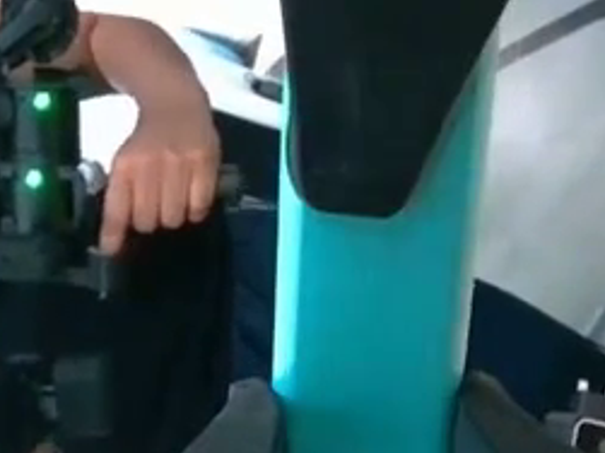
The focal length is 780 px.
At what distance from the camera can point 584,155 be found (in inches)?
78.98

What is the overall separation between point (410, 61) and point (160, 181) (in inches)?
16.57

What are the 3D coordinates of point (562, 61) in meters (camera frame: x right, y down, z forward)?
(0.725, -0.457, 2.227)

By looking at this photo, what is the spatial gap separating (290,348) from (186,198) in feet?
1.344

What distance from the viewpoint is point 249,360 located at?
67.1 centimetres

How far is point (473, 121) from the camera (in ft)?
0.304

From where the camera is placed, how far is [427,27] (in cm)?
8.1

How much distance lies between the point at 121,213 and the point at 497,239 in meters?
1.871

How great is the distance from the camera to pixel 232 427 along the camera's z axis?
0.087 meters

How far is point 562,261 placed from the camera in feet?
6.361

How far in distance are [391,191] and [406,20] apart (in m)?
0.020

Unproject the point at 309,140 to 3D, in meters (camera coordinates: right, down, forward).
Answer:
(0.001, -0.009, 0.088)

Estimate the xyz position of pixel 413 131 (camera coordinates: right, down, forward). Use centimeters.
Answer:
(1.2, -1.0, 8.8)

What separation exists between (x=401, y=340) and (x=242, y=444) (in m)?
0.026

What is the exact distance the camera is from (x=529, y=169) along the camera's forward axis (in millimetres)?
2210

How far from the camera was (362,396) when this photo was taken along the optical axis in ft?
0.325

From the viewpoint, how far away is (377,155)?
3.51 inches

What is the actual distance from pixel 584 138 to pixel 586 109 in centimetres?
8.5
